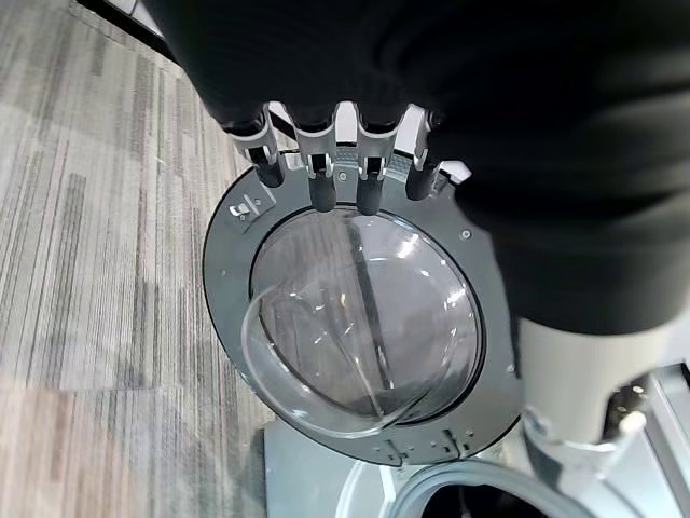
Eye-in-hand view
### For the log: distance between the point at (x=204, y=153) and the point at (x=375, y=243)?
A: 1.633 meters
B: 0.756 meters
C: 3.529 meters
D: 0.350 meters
B

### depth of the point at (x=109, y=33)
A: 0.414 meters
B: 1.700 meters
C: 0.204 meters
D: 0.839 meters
D

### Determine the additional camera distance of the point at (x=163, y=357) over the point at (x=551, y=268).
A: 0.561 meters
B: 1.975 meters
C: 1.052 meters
A

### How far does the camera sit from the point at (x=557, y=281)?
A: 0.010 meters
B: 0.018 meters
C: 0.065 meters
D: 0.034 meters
C

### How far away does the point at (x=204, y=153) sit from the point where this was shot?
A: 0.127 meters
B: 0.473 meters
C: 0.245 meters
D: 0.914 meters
D

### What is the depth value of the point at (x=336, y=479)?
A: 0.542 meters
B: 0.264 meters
A

